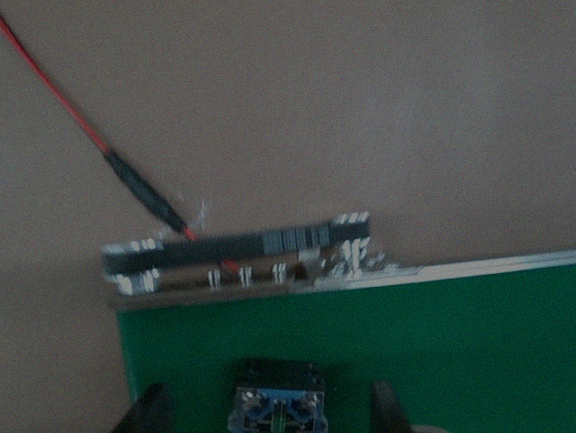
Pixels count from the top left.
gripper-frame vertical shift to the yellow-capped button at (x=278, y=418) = Down by 0.6 centimetres
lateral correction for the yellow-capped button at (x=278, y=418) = Right by 0.3 centimetres
